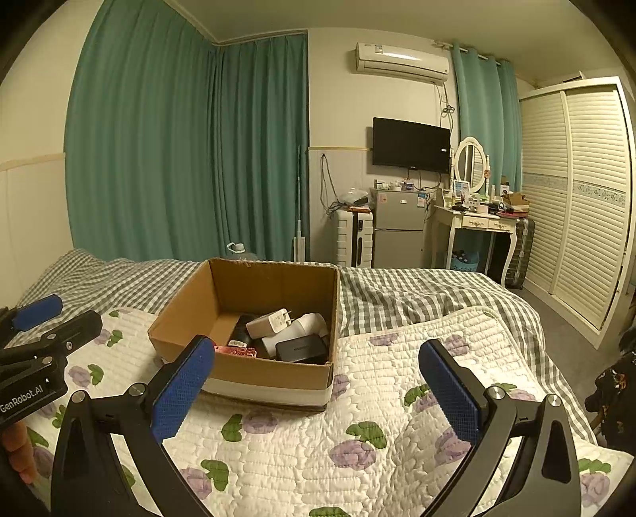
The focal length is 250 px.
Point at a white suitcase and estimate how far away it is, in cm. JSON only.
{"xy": [354, 239], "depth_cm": 181.5}
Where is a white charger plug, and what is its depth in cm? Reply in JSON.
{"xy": [267, 322], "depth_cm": 34.3}
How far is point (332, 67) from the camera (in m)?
1.722
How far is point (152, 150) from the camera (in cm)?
118.1
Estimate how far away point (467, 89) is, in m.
1.572
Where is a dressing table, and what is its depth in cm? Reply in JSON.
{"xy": [477, 223], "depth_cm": 163.3}
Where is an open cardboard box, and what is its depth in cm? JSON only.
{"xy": [274, 376], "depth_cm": 23.1}
